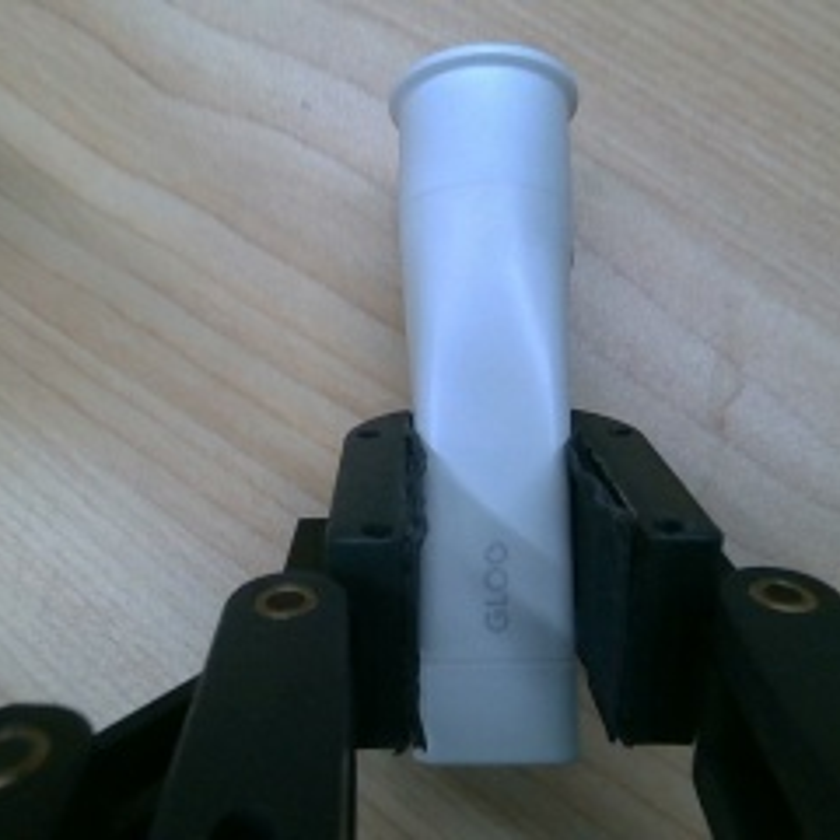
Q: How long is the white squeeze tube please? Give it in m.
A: 0.086 meters
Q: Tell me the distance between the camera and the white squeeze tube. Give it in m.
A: 0.100 meters
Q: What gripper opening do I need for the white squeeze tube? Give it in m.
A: 0.017 meters
